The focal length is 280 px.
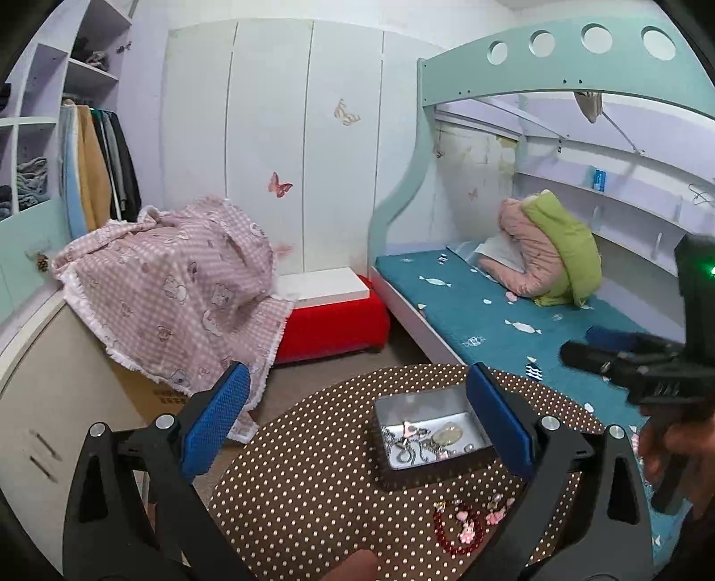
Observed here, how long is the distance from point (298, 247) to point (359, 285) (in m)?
0.393

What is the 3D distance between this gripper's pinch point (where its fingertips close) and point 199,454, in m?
0.085

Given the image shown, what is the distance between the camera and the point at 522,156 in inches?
62.39

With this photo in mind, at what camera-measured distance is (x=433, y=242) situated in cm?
170.6

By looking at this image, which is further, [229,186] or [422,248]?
[422,248]

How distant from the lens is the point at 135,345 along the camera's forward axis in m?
0.599

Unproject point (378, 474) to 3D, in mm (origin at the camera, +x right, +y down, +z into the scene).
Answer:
(24, 214, 261)

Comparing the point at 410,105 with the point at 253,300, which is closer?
the point at 253,300

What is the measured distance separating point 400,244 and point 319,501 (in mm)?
1520

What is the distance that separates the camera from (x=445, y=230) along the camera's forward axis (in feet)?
5.566

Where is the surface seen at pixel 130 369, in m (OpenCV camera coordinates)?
(-0.712, 0.257, 0.613)

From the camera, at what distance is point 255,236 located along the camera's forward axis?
3.550 feet

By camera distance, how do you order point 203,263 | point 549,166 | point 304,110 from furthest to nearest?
point 549,166 > point 304,110 > point 203,263

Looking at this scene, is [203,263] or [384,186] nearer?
[203,263]

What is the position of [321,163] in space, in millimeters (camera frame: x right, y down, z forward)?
(-184, -634, 1298)

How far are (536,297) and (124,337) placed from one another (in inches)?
67.22

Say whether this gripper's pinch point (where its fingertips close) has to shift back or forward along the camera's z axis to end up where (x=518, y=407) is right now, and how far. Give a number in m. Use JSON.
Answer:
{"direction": "back", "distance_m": 0.057}

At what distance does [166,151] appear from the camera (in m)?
0.975

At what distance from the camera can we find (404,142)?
137.2 cm

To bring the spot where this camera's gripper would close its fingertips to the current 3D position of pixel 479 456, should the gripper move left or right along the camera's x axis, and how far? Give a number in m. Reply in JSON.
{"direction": "right", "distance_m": 0.130}

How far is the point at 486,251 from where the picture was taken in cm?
141.1

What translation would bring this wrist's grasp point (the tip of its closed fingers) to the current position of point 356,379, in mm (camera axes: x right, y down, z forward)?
(-1, 106, 274)

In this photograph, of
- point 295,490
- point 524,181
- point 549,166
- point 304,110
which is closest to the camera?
point 295,490

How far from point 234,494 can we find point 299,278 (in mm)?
1283

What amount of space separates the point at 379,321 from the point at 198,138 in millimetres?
1306

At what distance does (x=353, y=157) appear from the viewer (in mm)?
1331

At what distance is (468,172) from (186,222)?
159.9cm
